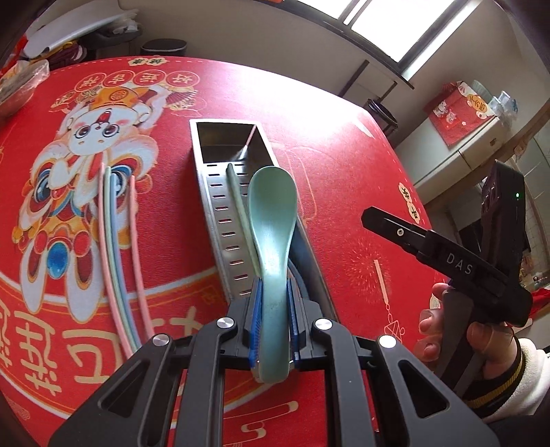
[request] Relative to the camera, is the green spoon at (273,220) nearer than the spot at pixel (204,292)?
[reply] Yes.
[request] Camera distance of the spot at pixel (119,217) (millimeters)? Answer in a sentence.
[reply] The spot at pixel (119,217) has a depth from the camera of 178 mm.
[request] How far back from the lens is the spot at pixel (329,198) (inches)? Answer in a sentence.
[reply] The spot at pixel (329,198) is at a depth of 12.3 in.
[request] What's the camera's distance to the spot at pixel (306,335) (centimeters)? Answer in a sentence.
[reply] The range from the camera to the spot at pixel (306,335) is 7.5 cm.
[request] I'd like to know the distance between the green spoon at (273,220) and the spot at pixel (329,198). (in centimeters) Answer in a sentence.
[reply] Measured point to point, the green spoon at (273,220) and the spot at pixel (329,198) are 19.5 cm apart.
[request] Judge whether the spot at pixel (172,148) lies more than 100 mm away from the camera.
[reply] Yes.
